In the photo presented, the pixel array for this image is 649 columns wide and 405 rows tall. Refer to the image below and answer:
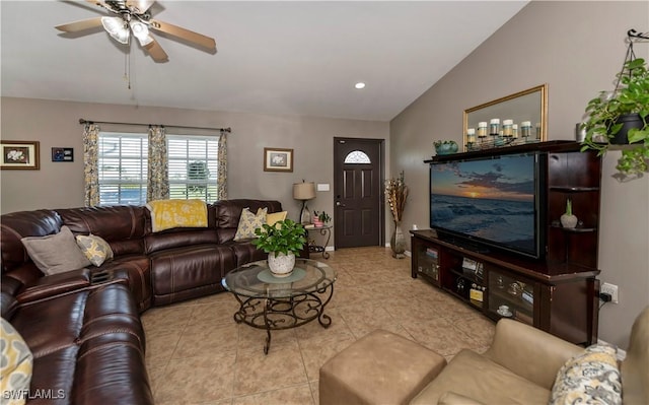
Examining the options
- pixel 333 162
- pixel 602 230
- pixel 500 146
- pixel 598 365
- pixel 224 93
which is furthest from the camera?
pixel 333 162

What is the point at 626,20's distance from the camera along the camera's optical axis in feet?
6.88

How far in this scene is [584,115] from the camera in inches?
93.5

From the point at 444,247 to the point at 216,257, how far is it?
2.59 metres

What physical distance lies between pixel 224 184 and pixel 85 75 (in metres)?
2.15

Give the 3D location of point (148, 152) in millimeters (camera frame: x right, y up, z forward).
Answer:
(-2650, 748, 4355)

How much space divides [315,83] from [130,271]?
321cm

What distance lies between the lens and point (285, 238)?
243 centimetres

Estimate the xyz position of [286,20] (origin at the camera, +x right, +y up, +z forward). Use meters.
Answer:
(-0.37, 1.79, 2.85)

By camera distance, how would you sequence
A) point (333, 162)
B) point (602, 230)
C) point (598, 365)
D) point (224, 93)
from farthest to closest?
point (333, 162) > point (224, 93) > point (602, 230) > point (598, 365)

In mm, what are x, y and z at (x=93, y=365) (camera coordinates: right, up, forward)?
(-1027, -727, 1287)

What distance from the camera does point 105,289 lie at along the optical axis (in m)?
2.15

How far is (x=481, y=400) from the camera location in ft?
3.85

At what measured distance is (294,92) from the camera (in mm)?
4348

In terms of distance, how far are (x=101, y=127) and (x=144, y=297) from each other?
288 cm

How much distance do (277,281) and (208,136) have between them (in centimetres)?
325

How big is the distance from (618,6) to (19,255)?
4.92 m

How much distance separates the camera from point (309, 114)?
516 centimetres

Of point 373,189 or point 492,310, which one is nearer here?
point 492,310

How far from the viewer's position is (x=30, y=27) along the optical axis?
2762 millimetres

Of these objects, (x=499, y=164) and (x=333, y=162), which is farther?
(x=333, y=162)

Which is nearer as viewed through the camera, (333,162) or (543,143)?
(543,143)

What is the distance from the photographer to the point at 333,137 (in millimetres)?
5387
